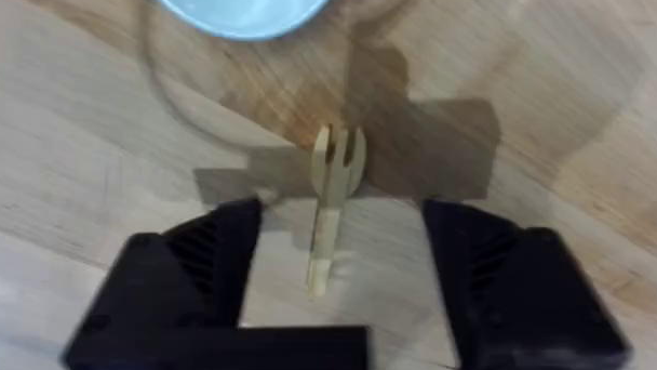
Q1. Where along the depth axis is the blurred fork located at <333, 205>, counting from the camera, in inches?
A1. 7.8 inches.

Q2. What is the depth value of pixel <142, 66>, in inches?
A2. Pixel <142, 66> sits about 6.6 inches away.

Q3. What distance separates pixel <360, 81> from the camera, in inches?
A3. It's roughly 6.6 inches from the lens.

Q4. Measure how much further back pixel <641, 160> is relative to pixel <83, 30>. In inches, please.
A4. It's 1.0 inches deeper.

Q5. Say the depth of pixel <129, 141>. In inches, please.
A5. The depth is 7.4 inches.

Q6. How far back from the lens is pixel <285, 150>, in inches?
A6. Around 7.4 inches.

